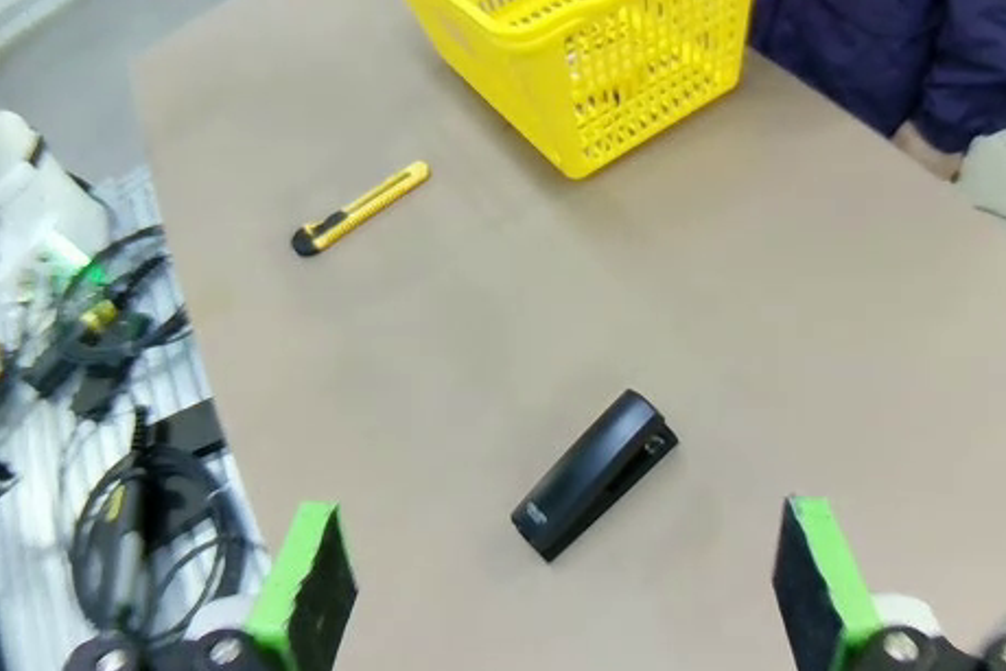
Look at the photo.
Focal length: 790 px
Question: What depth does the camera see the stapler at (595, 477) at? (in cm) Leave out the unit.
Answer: 47.0

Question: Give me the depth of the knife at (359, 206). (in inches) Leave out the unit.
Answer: 28.1

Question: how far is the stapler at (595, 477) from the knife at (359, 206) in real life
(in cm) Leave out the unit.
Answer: 36.6

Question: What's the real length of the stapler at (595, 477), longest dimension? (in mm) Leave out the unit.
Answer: 114

